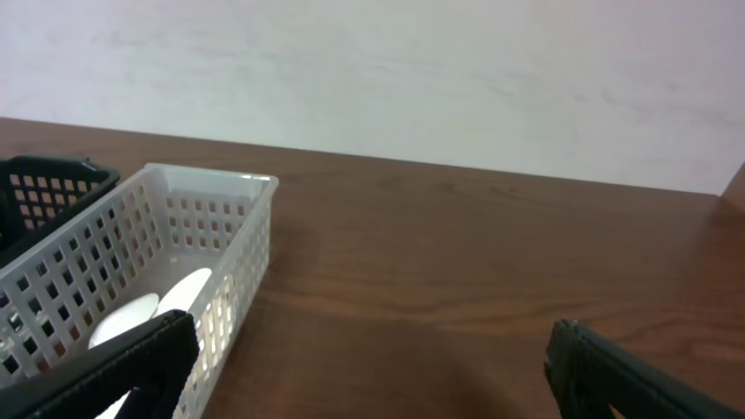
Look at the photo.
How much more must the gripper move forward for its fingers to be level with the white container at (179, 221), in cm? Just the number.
24.5

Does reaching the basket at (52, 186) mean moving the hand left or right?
left

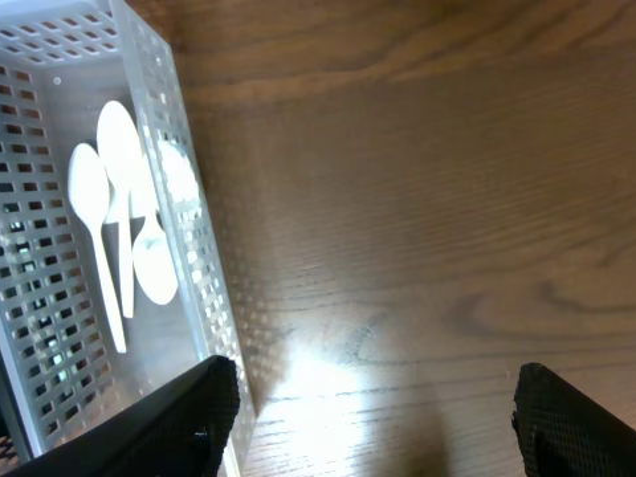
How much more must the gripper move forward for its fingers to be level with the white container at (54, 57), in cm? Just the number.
26.3

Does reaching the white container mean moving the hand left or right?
left

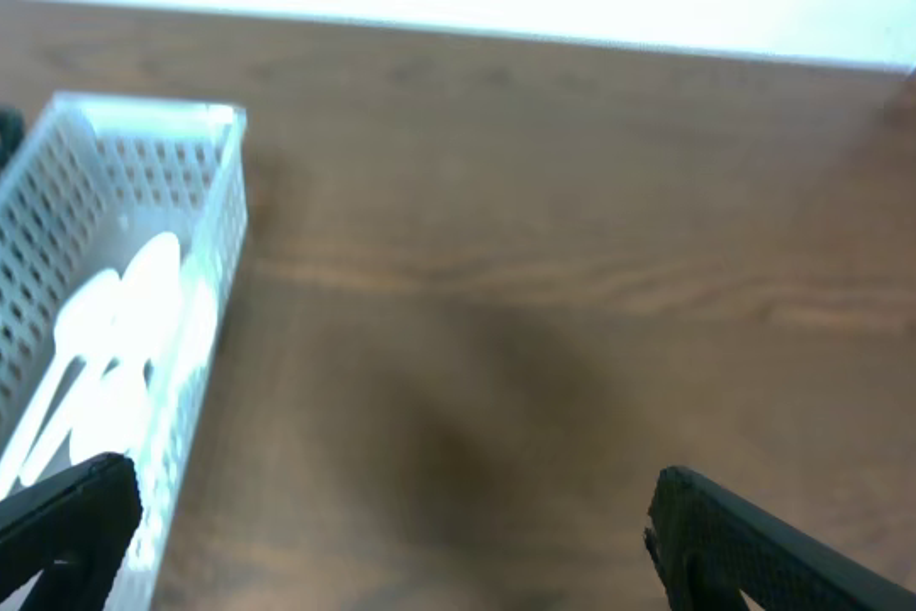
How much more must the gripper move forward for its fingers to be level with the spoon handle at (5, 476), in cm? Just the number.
15.7

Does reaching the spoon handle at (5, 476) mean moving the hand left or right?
left

